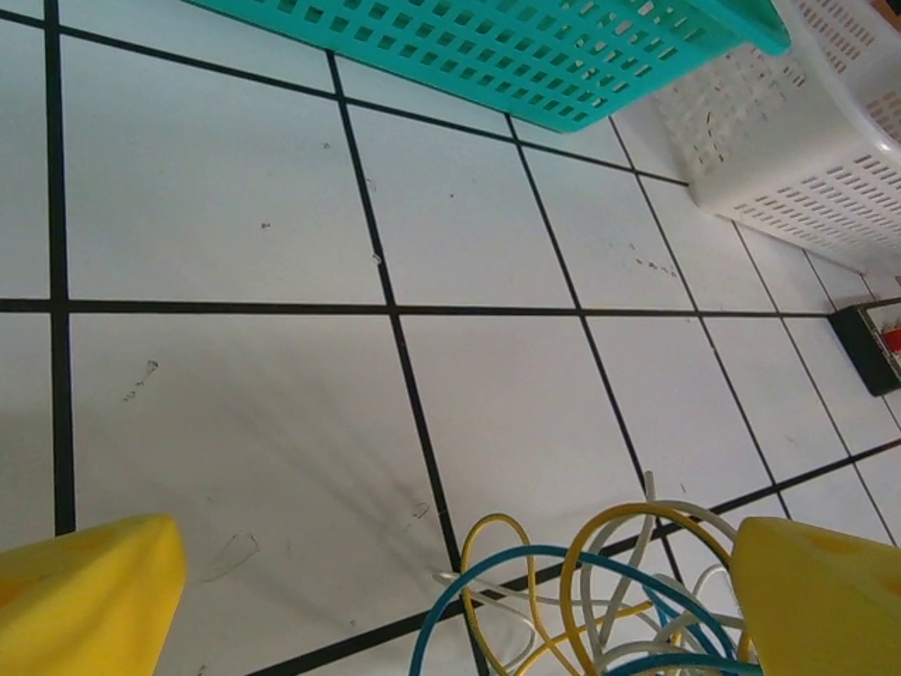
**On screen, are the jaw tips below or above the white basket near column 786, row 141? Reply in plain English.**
The jaw tips appear below the white basket near column 786, row 141 in the picture.

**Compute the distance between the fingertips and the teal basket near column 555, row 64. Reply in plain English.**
23.3 centimetres away.

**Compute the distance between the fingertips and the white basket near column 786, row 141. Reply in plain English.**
32.0 centimetres away.

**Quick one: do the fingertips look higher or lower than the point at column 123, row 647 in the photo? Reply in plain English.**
The fingertips are higher in the photo.

